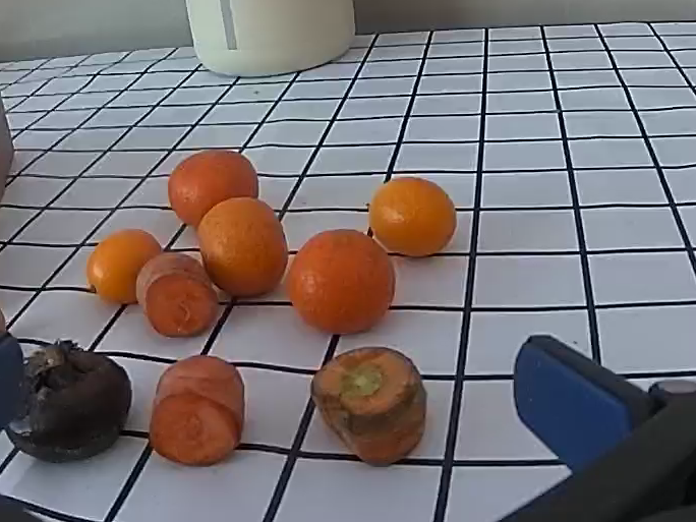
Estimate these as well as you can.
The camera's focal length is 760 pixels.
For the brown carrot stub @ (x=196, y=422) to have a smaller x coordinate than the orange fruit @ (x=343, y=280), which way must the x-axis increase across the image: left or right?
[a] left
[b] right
b
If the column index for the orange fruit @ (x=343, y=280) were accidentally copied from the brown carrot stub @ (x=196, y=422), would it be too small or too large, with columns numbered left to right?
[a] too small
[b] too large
a
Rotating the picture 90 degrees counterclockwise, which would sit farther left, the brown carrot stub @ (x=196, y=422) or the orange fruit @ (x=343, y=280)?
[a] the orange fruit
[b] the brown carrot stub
a
